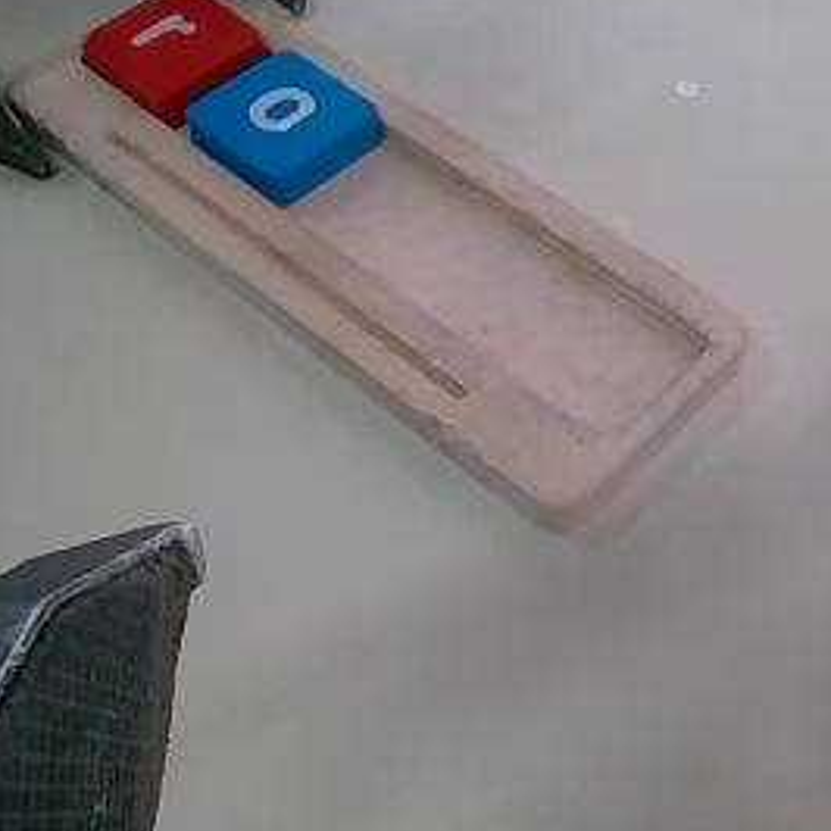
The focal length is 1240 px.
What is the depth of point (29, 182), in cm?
26.2
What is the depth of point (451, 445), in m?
0.224
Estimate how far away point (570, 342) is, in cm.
23.5
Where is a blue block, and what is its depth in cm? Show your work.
Location: (282, 123)
Opposite edges: (227, 164), (344, 86)
Span in pixels = √((344 − 227)² + (164 − 86)²) = 141 px
Physical span ≈ 3.1 cm
Depth = focal length × physical span ÷ span in pixels = 1240 × 3.1 ÷ 141 = 27.3 cm
